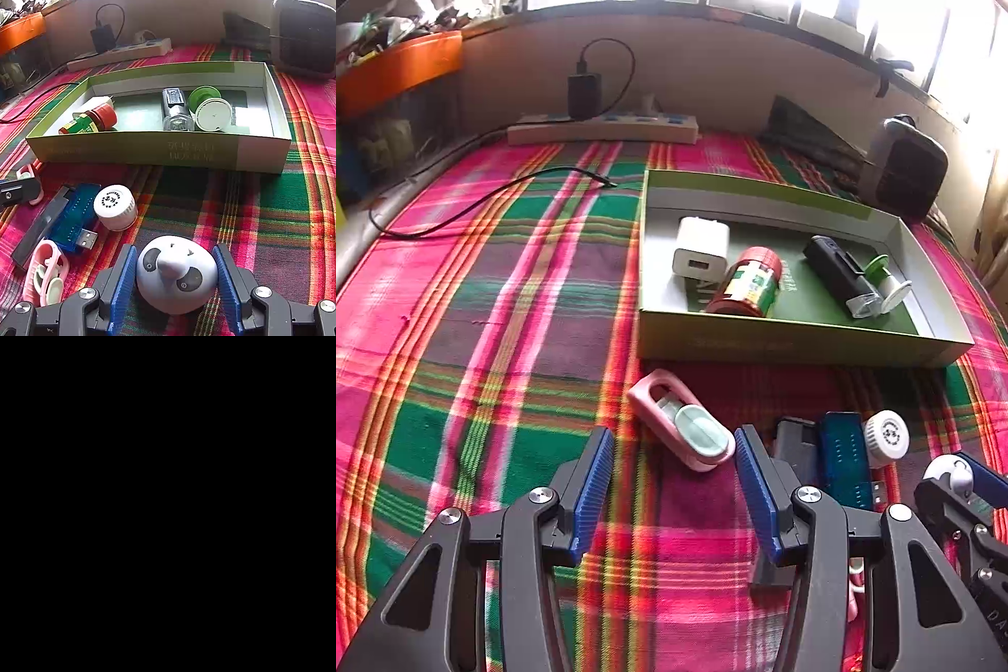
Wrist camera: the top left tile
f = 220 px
(1) How far should the jaws open to grab the white cap at (116, 207) (cm)?
Solution: 2.6 cm
(2) From where this photo was taken, how far away is the blue USB stick at (76, 216) (cm)?
Solution: 14.7 cm
(3) distance from the white cap at (116, 207) to the blue USB stick at (76, 216) (cm)?
Solution: 3.4 cm
